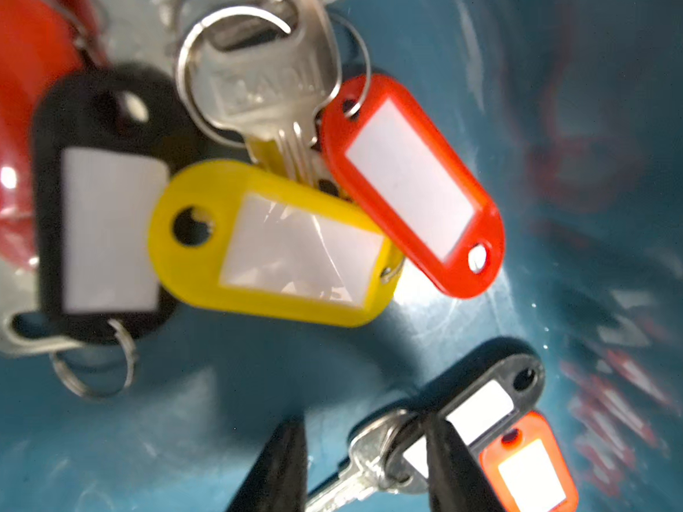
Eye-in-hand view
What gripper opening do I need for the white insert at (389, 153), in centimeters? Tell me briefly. Roughly 1.2 centimetres.
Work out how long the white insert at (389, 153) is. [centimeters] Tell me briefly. Maybe 2.9 centimetres.
